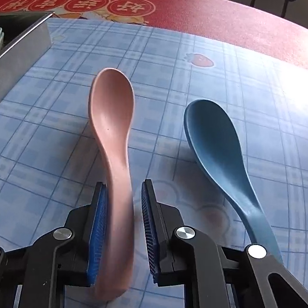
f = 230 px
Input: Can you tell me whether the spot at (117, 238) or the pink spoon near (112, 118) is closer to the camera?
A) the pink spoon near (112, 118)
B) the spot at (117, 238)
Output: B
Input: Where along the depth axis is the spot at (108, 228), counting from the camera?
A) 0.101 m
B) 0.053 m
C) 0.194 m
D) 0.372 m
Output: A
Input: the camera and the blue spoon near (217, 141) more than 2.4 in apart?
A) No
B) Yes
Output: B
